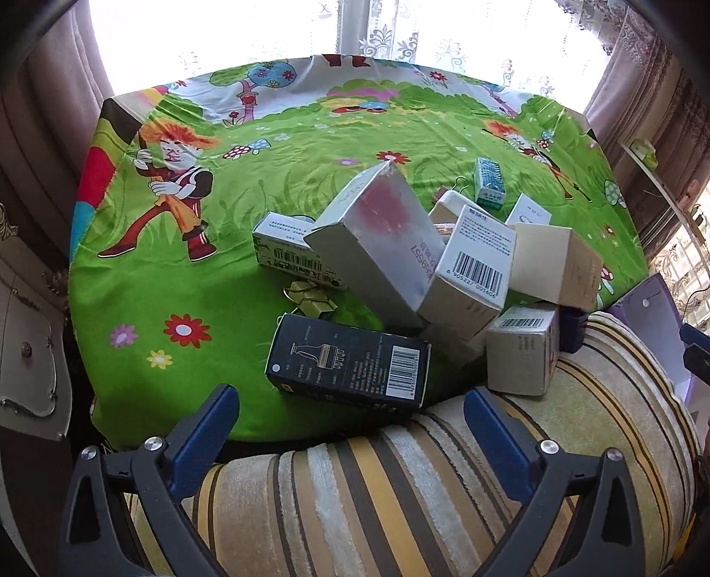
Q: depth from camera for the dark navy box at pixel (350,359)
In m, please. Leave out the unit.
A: 0.141
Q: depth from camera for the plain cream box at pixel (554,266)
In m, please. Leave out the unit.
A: 0.140
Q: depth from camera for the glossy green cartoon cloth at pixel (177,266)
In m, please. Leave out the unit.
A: 0.201
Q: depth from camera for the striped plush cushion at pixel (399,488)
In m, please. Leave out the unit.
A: 0.102
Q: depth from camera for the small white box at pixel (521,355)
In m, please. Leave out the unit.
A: 0.131
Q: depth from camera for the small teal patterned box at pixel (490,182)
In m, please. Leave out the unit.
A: 0.251
